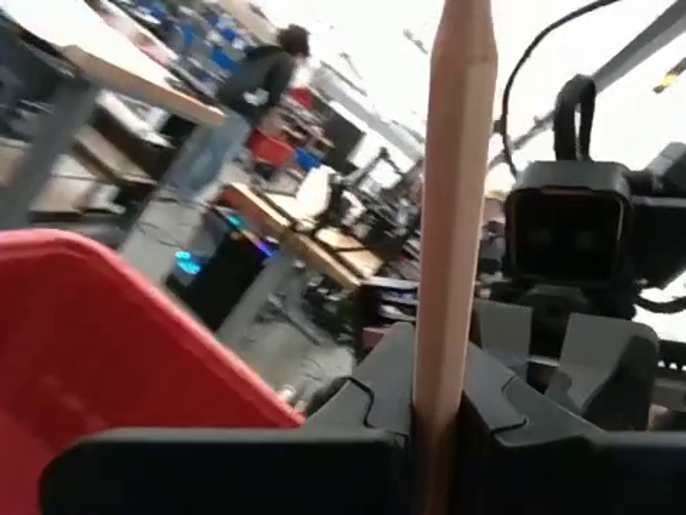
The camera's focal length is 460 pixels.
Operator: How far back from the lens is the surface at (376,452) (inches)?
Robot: Somewhere near 1.3 inches.
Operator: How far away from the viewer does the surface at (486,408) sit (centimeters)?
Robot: Its depth is about 6.2 centimeters.
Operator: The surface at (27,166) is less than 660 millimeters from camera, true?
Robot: no
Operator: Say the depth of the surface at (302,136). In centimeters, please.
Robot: The camera is 461.6 centimeters from the surface at (302,136).
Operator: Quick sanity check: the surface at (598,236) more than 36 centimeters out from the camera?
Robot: no
